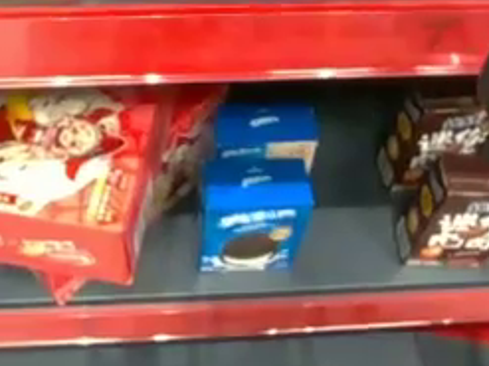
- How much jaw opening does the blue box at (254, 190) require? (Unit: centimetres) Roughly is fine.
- Approx. 10 cm
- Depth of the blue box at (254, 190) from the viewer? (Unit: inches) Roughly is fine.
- Approx. 23 in
